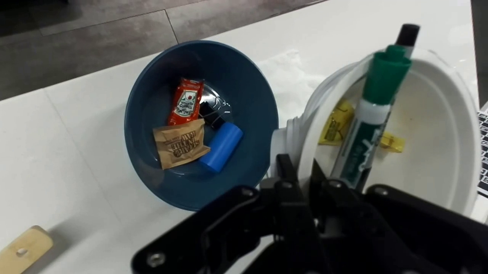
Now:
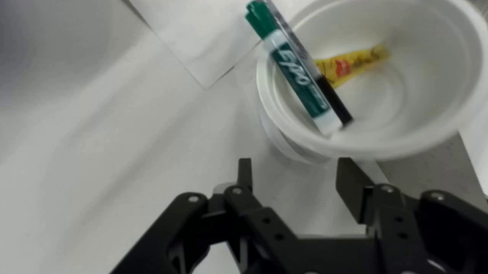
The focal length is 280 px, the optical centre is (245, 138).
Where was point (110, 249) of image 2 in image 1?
out of view
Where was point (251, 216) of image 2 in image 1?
on the gripper
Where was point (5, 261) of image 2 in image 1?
out of view
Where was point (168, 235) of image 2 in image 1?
on the gripper
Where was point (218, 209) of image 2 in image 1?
on the gripper
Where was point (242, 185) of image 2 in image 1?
on the gripper
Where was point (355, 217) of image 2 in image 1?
on the gripper
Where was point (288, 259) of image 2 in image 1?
on the gripper
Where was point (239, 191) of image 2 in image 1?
on the gripper
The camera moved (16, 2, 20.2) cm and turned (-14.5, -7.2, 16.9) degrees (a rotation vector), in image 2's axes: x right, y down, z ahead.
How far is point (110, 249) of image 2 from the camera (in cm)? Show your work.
Match in image 1: out of view, so can't triangulate
Estimated depth ≈ 21.6 cm
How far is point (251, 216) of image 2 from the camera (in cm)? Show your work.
Match in image 1: it moves with the camera, so can't triangulate
Estimated depth ≈ 9.7 cm
